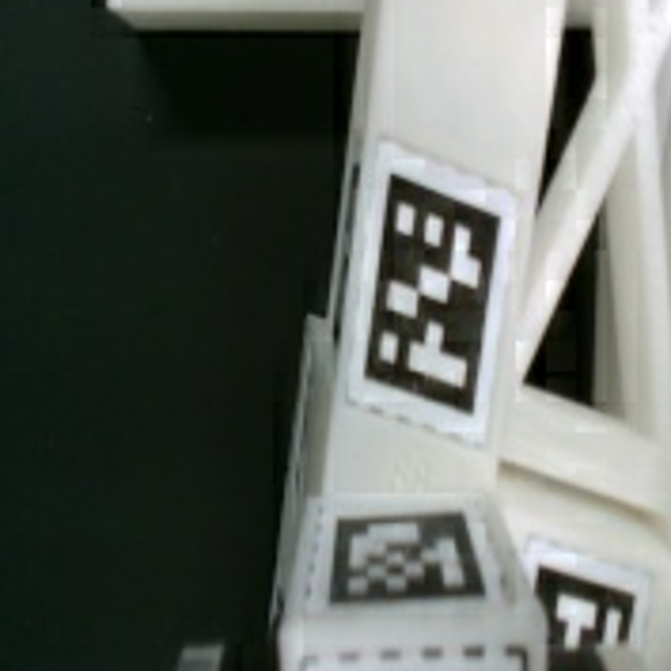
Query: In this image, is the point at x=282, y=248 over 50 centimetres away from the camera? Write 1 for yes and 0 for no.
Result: 0
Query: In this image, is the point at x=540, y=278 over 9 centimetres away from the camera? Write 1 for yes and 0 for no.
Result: 1
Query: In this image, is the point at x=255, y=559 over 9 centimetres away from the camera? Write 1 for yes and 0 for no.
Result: 1
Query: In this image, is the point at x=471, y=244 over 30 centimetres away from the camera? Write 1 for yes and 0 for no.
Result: 0
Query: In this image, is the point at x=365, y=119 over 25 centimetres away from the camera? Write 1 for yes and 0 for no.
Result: 0
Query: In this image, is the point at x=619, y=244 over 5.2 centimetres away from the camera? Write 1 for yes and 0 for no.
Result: 1
